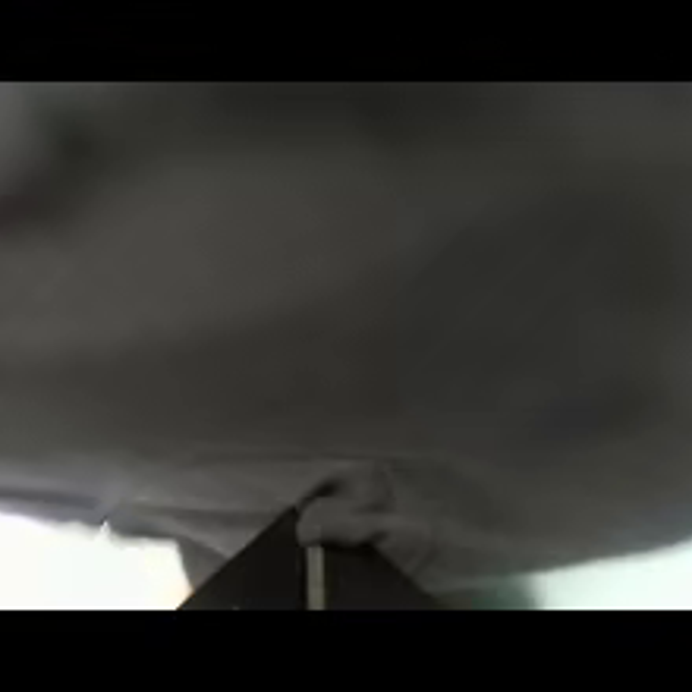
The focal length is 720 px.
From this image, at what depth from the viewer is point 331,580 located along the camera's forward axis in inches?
5.76

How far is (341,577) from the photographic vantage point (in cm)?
14.5

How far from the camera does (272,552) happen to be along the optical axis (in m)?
0.156

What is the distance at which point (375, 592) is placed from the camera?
13.6 cm

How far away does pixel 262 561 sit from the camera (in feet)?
0.495

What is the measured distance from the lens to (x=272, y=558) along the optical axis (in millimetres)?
153
